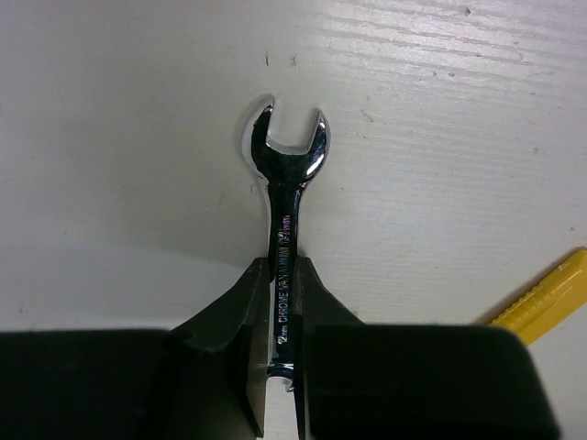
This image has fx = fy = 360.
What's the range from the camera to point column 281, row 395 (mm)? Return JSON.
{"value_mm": 192}

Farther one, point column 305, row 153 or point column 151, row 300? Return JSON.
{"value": "point column 151, row 300"}

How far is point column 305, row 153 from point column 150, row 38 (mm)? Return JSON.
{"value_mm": 56}

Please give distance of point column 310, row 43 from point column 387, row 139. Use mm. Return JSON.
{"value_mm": 39}

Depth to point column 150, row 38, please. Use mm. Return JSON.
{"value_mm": 99}

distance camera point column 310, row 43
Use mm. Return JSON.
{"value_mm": 101}

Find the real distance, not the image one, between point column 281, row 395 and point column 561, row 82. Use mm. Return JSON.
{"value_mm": 183}

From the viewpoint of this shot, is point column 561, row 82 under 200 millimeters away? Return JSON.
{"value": true}

